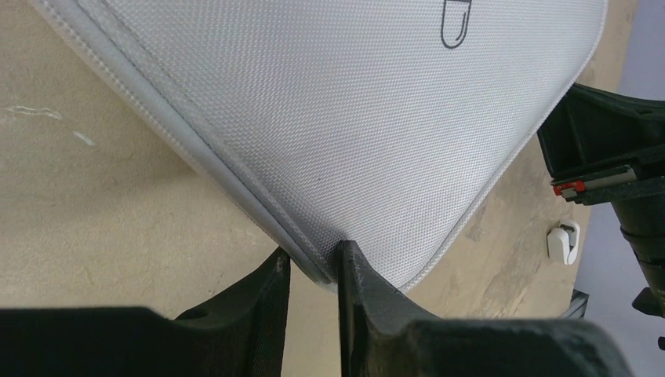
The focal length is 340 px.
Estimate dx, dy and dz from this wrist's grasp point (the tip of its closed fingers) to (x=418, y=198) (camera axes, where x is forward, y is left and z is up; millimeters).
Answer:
(18, -48, 22)

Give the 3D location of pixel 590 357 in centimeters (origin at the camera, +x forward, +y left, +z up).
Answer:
(3.2, -2.4, -1.6)

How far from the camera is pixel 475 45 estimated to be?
0.549 ft

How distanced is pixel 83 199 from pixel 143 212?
0.086 feet

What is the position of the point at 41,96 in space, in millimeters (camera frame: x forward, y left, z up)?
(142, 127, 40)

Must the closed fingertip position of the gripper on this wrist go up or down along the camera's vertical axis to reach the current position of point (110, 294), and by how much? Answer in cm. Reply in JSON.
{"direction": "down", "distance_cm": 2.9}

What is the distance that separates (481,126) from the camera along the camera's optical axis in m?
0.182

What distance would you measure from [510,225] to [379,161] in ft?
1.103

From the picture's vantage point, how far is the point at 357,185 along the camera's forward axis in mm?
146

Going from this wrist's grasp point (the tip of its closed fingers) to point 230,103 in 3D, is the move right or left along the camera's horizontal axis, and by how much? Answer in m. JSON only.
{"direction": "left", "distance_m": 0.028}

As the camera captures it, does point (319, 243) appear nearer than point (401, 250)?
Yes

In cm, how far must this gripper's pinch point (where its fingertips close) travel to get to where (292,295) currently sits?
11.4

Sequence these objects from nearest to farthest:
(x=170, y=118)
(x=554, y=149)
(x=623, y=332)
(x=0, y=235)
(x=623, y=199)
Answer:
1. (x=170, y=118)
2. (x=0, y=235)
3. (x=623, y=199)
4. (x=554, y=149)
5. (x=623, y=332)

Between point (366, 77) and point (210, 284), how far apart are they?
154 millimetres

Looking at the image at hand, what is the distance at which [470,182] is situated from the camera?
0.184 meters

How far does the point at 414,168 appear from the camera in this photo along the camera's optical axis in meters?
0.162

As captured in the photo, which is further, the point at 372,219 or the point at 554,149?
the point at 554,149

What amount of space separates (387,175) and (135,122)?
0.126m

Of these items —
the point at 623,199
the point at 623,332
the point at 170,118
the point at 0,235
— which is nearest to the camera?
the point at 170,118

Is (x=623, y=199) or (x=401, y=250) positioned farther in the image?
(x=623, y=199)

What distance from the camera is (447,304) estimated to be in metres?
0.374

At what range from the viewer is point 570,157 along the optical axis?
0.815 feet

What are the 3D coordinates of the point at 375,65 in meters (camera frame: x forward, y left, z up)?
(0.140, -0.016, 0.052)

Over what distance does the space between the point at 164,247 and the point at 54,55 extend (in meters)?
0.102

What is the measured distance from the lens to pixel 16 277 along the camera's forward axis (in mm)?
152

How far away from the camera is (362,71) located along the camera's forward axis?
138 mm

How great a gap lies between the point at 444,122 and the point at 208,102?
11.1 cm
